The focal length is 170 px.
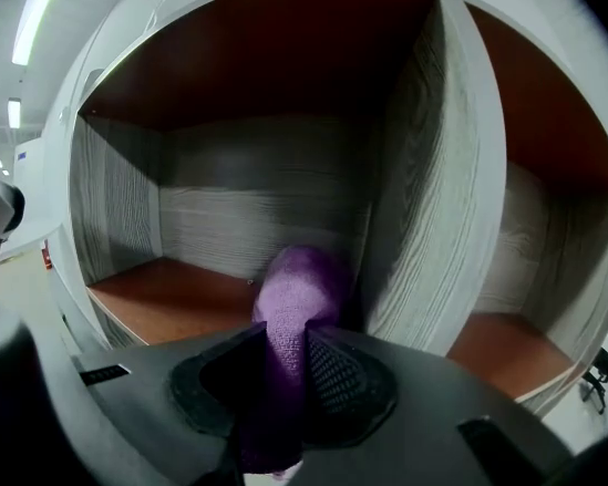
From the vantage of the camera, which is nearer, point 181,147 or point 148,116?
point 148,116

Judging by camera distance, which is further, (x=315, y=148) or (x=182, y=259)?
(x=182, y=259)

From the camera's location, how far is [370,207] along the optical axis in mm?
168

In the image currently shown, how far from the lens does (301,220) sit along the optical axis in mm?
182

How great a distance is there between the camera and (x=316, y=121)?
15.4cm

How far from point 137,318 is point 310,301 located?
0.150 metres

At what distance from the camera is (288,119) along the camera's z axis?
156 mm

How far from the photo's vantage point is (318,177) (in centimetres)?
16.9

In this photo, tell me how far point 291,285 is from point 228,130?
192 mm

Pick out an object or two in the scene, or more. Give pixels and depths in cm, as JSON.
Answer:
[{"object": "purple cloth", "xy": [296, 288], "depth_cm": 10.8}]

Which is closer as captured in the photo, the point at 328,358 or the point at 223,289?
the point at 328,358

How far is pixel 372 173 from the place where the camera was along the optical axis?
0.160 m

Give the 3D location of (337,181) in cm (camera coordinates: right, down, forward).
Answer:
(3.5, -6.4, 16.7)

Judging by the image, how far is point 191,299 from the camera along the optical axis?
0.145m

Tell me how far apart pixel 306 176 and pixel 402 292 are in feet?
0.463

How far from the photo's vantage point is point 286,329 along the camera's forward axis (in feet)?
0.320

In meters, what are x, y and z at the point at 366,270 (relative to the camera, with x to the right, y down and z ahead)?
(0.060, 0.026, 0.156)

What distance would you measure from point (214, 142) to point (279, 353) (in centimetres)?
23.1
